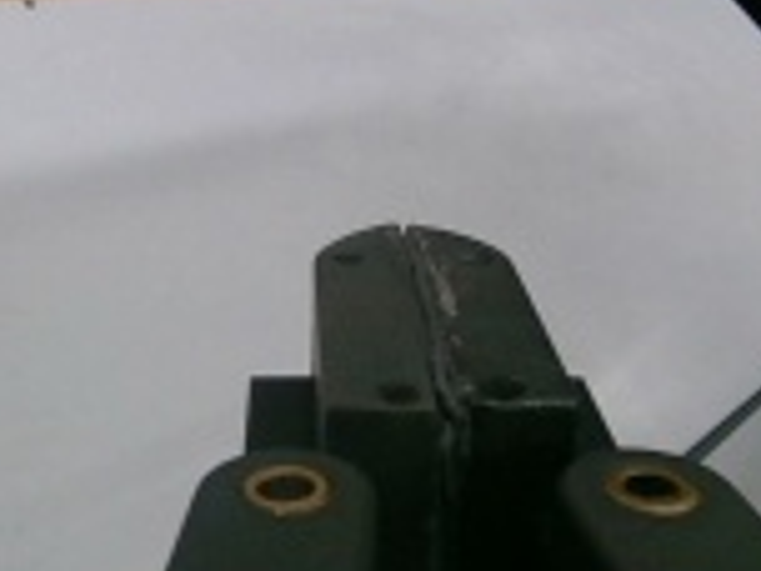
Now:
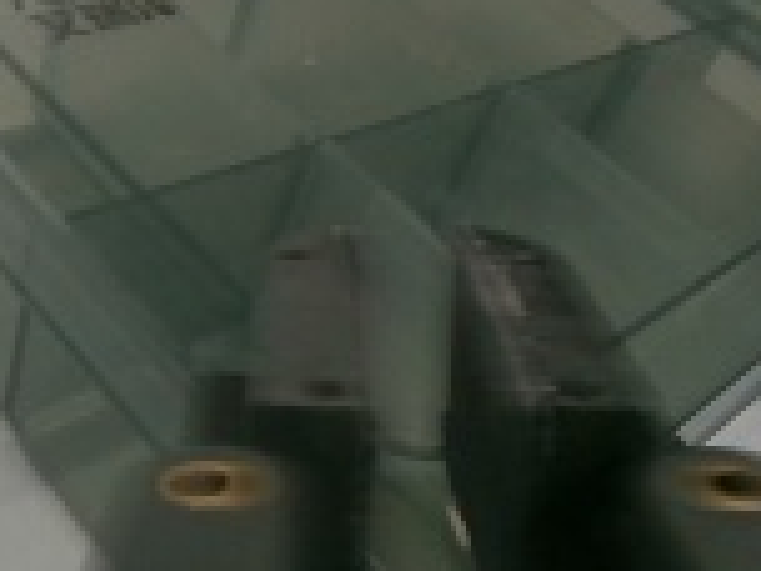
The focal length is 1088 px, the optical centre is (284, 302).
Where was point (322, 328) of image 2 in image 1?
on the gripper
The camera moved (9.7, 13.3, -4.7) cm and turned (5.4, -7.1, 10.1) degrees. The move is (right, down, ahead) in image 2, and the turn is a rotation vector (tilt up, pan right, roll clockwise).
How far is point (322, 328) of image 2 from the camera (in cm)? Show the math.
Same point in image 1: it moves with the camera, so can't triangulate
Estimated depth: about 9.2 cm
